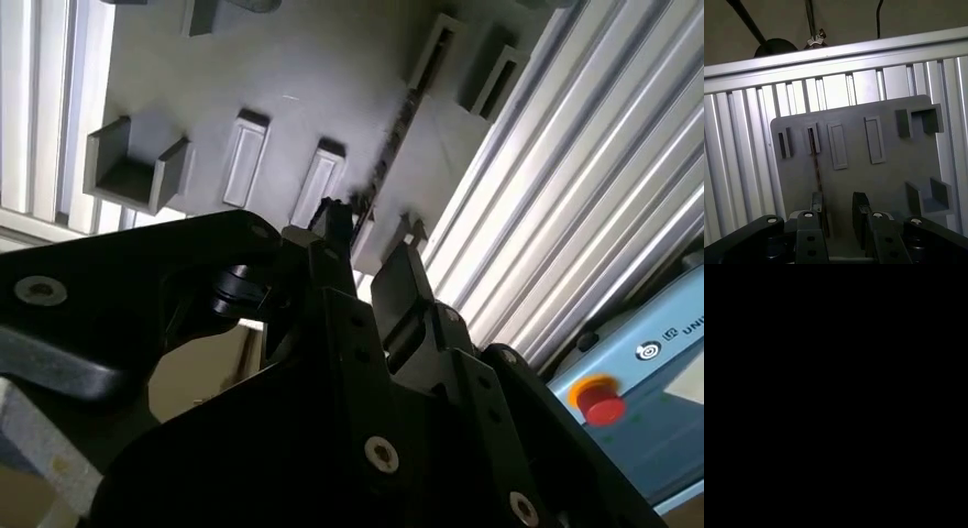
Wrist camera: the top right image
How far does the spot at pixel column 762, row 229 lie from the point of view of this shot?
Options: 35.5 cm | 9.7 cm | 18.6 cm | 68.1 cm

9.7 cm

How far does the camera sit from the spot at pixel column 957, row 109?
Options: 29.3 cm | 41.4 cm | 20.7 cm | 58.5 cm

29.3 cm

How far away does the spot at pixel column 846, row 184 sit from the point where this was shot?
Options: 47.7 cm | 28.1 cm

28.1 cm

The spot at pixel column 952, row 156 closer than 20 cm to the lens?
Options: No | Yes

No

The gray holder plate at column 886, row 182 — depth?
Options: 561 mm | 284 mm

284 mm

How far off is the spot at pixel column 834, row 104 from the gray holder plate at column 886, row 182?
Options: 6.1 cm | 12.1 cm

12.1 cm

